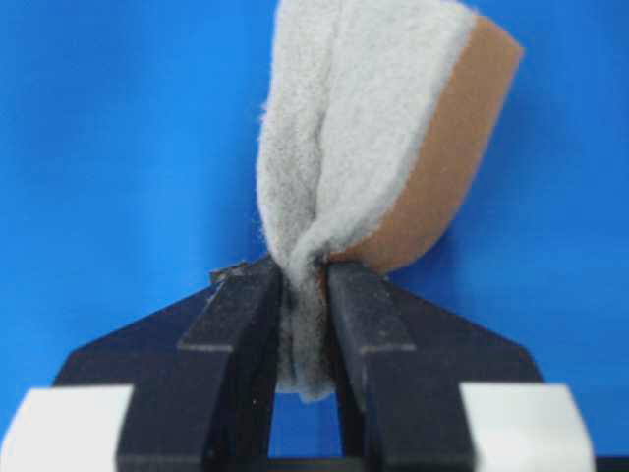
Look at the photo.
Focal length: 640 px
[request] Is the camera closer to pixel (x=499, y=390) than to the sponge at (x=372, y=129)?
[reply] yes
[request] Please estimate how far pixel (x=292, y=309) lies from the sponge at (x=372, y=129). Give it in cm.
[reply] 4.5 cm or so.
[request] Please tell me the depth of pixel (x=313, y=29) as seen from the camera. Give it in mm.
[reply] Close to 155 mm.
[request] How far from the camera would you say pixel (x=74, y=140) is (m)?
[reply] It's about 0.185 m away.
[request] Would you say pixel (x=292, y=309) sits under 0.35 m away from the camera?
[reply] yes
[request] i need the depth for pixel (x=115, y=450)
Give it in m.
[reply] Estimated at 0.064 m.
